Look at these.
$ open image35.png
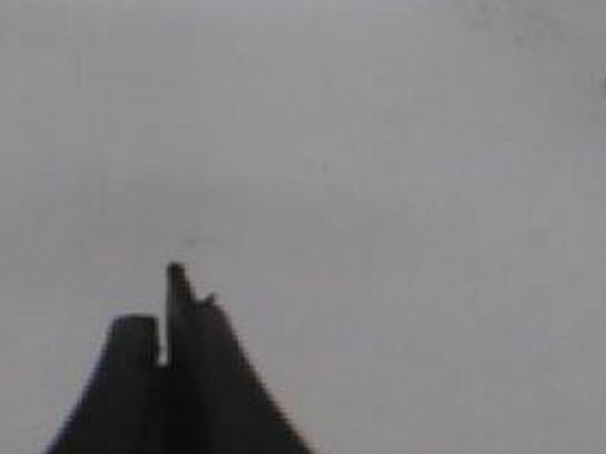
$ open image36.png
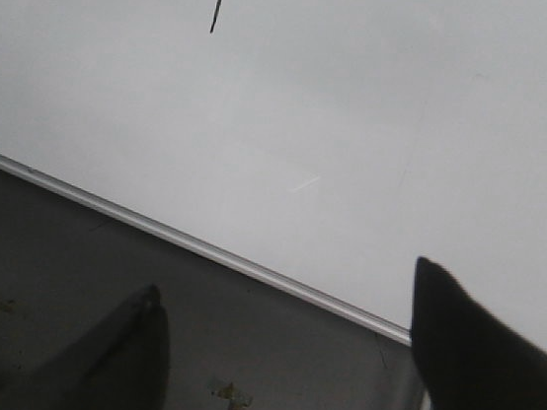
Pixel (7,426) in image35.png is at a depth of 40.6 cm.
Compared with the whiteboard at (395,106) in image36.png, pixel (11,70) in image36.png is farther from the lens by 9.7 cm.
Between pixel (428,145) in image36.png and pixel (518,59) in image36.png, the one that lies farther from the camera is pixel (428,145) in image36.png.
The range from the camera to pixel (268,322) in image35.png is 40.8 cm.
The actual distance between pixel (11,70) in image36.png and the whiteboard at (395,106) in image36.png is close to 36.1 cm.
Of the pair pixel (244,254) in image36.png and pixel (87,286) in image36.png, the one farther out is pixel (87,286) in image36.png.
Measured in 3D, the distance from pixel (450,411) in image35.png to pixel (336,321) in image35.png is 5.4 cm.
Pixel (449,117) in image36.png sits 36.2 cm from the camera.
